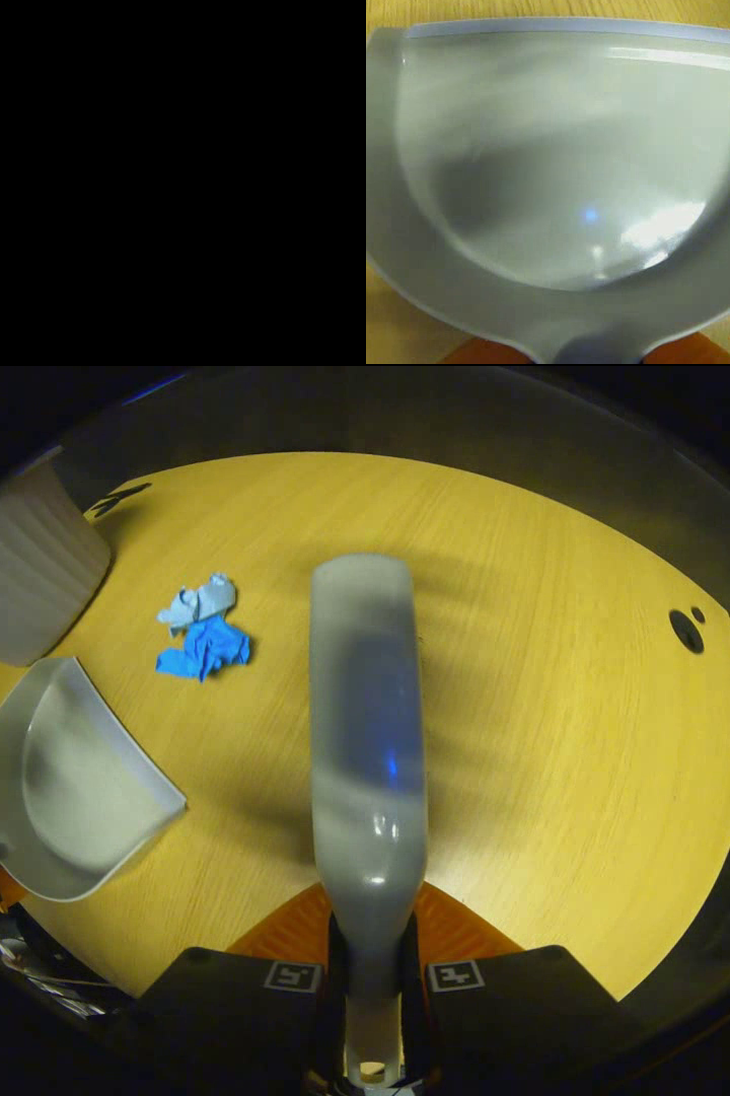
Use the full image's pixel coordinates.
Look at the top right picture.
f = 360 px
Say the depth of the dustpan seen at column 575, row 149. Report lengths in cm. 15.8 cm
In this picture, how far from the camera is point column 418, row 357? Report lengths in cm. 16.0 cm
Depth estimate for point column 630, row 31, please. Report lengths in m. 0.151 m
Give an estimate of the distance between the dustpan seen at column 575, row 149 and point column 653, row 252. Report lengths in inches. 2.5 in
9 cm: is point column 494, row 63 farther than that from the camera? yes
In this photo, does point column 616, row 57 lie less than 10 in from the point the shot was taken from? yes
